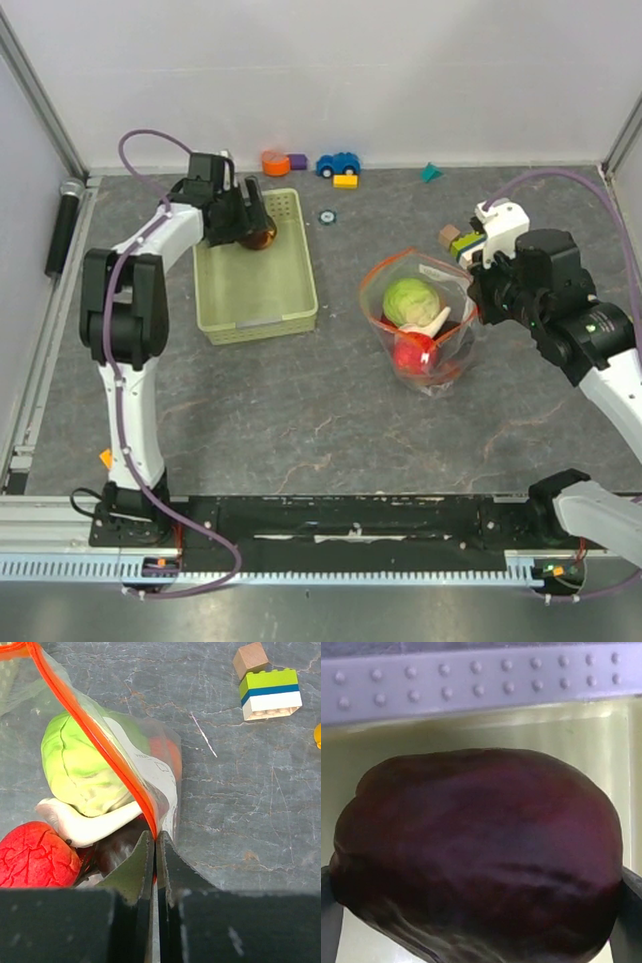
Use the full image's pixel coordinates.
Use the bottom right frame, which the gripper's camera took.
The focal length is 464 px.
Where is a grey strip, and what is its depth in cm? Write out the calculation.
Position in the image: (465, 683)
Edge pixels: (462, 652), (466, 710)
Span in pixels = sqrt((466 - 462)^2 + (710 - 652)^2) = 58 px
True span ≈ 1.1 cm
Distance from the camera = focal length * true span / span in pixels = 464 * 1.1 / 58 = 8.8 cm
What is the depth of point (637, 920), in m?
0.115
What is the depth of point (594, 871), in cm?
11.7
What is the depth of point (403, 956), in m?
0.183
